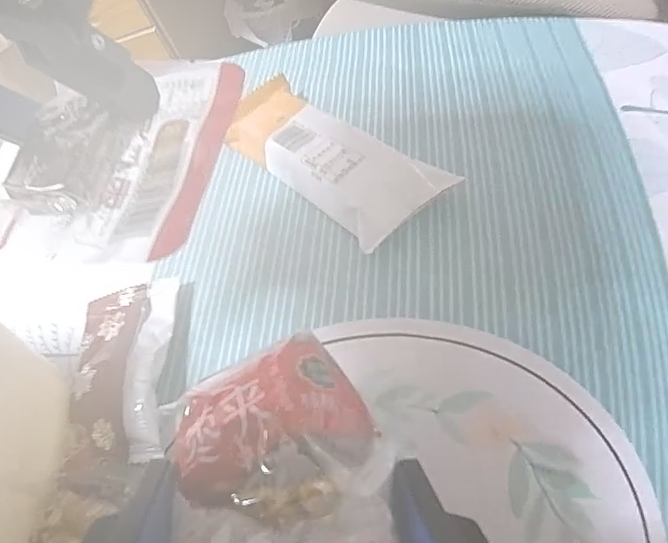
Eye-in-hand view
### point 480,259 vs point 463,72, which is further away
Point 463,72.

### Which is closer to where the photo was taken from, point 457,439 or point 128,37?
Point 457,439.

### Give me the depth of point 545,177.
21.4 cm.

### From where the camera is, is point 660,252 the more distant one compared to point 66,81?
Yep.

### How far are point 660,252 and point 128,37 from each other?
115.2 cm.

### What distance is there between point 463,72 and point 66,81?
20.9 cm.

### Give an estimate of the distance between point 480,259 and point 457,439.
7.3 cm.

